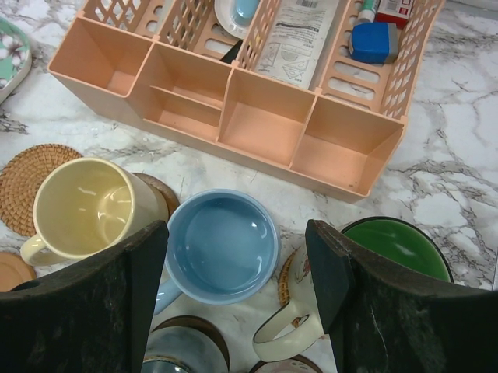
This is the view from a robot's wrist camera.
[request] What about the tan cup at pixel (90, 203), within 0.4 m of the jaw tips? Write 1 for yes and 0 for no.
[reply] 1
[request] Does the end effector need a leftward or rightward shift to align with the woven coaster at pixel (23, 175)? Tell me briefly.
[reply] Easy: left.
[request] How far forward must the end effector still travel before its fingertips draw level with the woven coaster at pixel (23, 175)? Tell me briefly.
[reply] 0.152 m or so.
